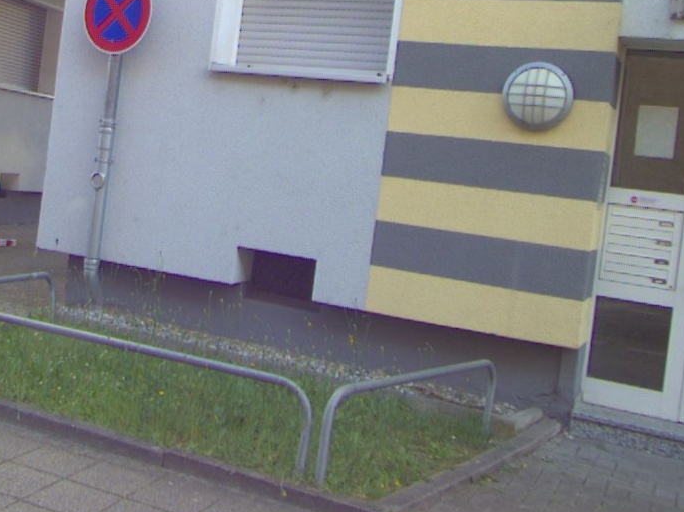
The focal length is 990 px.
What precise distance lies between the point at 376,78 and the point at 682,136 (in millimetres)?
1809

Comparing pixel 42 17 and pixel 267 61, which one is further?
pixel 42 17

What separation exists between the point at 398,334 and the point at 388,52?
1.80 metres

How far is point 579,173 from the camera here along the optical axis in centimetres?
611

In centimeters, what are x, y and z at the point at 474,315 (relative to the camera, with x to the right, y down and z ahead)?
(76, 34, 635)

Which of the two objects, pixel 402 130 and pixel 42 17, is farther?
pixel 42 17

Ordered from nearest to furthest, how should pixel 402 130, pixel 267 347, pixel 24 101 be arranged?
1. pixel 402 130
2. pixel 267 347
3. pixel 24 101

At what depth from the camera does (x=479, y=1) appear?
20.6 ft

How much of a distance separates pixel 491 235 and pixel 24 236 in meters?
8.50

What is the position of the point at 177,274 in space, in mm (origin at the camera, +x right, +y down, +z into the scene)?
(-1153, 127, 6923)

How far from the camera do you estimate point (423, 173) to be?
6421 millimetres

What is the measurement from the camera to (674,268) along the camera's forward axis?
6.46 metres

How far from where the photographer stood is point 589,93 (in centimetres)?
611

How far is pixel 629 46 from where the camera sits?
6432 millimetres

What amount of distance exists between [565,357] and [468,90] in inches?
64.3

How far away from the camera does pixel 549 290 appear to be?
6.22 meters

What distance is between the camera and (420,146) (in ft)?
21.0

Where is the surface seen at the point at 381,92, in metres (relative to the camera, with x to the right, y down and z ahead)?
(0.23, -1.01, 6.48)

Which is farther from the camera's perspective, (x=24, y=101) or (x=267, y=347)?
(x=24, y=101)

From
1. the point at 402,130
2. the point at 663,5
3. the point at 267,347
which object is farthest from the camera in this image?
the point at 267,347

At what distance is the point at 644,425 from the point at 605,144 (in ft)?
5.19

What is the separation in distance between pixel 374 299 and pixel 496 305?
74cm

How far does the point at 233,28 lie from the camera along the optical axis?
698 cm
